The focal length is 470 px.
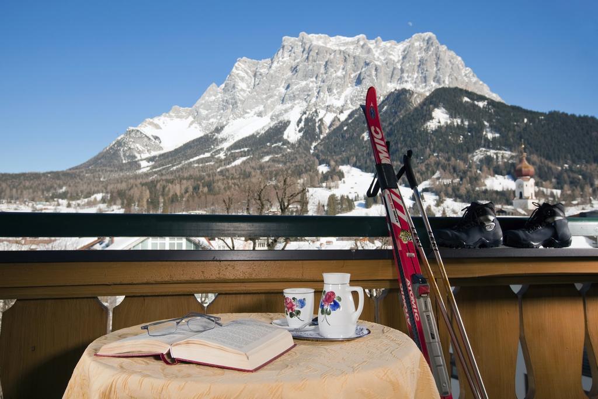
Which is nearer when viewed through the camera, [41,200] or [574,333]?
[574,333]

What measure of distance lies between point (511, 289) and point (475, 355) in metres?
0.25

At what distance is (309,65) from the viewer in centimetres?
3853

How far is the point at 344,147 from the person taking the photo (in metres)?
17.4

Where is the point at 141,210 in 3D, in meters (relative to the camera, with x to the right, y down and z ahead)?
(-5.31, 0.36, 15.76)

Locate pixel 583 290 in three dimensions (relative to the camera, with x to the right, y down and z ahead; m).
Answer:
(0.99, 0.32, 1.62)

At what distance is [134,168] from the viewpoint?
21.9m

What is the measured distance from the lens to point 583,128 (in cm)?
1638

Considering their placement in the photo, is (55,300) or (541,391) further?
(541,391)

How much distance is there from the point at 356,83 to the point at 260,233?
119 feet

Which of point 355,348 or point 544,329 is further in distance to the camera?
point 544,329

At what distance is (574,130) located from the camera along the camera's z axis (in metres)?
16.2

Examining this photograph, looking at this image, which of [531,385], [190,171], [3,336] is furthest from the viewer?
[190,171]

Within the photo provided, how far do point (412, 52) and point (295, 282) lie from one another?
41381mm

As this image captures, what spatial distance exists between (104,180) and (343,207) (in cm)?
1214

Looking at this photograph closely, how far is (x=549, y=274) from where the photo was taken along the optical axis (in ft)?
5.08

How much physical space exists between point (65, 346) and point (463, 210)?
128cm

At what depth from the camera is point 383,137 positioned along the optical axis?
1.47 metres

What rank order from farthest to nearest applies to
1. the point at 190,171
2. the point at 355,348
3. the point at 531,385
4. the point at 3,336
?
the point at 190,171
the point at 531,385
the point at 3,336
the point at 355,348

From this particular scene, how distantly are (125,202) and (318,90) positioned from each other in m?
21.0

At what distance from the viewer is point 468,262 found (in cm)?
148

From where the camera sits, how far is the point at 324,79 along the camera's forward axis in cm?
3547

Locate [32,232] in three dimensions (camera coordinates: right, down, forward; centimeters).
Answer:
(-68, 8, 120)
